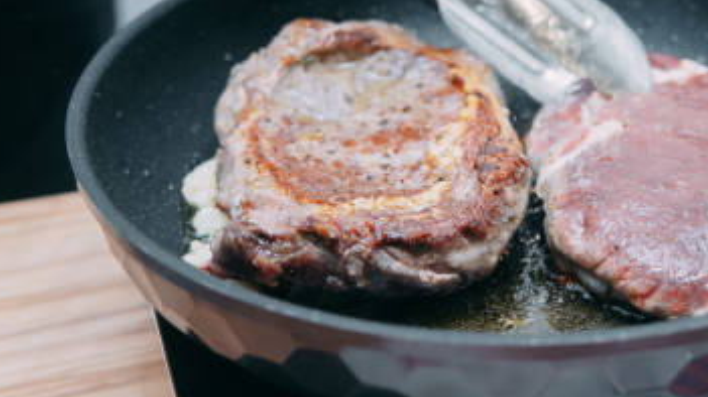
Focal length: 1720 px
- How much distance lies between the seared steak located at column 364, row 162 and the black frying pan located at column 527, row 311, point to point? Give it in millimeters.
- 73 millimeters
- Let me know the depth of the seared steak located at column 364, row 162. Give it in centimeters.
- 55.0 centimeters
